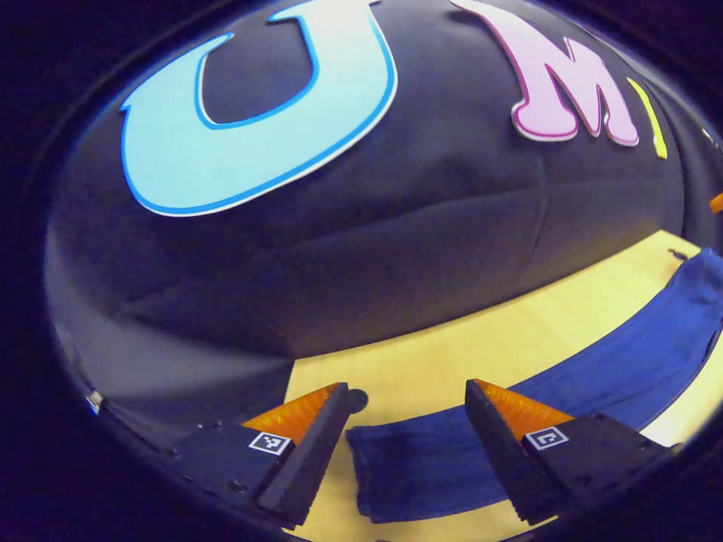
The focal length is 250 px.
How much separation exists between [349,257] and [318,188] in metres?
0.110

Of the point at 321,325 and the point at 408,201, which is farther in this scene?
the point at 321,325

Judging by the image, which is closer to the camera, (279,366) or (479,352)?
(479,352)

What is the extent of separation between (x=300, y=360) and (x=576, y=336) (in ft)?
1.839

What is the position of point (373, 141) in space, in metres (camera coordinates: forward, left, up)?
(0.228, -0.007, 0.159)

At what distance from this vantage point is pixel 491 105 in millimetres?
187

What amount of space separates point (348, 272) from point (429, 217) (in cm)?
13.7

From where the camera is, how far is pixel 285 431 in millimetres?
81

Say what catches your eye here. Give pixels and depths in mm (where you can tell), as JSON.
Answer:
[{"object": "long dark blue denim jeans", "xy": [600, 361]}, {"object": "pale wooden desk", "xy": [495, 345], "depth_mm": 356}]

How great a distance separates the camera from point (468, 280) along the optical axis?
0.363 metres

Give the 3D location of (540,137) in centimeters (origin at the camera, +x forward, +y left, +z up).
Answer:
(19.8, -21.6, 20.0)

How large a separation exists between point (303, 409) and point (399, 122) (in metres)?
0.295

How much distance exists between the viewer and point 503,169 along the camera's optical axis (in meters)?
0.236

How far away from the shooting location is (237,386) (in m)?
0.436

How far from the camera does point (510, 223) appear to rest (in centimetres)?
29.5

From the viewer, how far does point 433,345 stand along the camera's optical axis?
0.410 metres

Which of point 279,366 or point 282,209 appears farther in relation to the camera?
point 279,366

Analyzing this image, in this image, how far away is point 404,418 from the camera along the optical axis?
293mm
